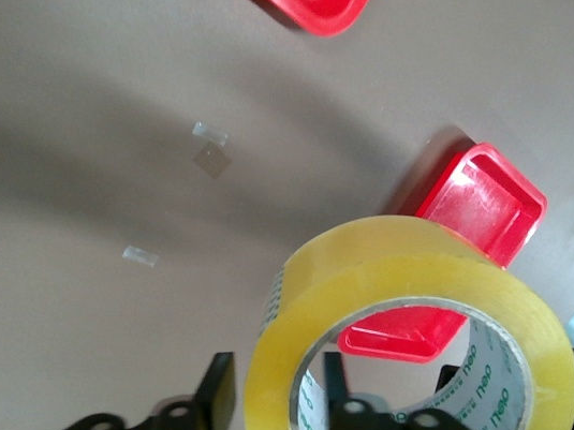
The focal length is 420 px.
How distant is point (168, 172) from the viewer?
0.370m

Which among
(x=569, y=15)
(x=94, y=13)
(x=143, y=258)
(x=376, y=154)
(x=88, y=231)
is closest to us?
(x=94, y=13)

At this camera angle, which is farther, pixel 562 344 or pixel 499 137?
pixel 499 137

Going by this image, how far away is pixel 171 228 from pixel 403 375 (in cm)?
54.6

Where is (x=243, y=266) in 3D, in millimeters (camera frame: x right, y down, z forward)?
(-47, 56, 456)

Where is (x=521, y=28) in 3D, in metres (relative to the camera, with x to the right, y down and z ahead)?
(0.277, -0.220, 0.476)

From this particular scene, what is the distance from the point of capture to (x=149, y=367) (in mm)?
465

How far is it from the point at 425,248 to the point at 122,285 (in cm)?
33.5

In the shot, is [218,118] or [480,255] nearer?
[480,255]

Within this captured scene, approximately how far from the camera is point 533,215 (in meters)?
0.642

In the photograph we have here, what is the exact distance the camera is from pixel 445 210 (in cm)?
56.8

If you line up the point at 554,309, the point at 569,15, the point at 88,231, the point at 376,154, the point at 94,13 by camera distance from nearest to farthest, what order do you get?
the point at 94,13, the point at 88,231, the point at 376,154, the point at 569,15, the point at 554,309

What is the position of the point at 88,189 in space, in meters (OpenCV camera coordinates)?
(-0.162, -0.021, 0.346)

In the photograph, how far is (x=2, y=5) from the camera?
270 mm

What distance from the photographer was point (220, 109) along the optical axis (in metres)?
0.364

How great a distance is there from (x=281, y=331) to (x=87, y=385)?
38.3cm

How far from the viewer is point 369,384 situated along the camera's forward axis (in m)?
0.698

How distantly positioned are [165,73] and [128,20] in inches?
1.73

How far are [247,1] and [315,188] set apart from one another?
195 mm

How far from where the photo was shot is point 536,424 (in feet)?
0.492

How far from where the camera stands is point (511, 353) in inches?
5.82

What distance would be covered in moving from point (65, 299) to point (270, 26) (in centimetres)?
30.2

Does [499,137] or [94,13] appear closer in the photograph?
[94,13]
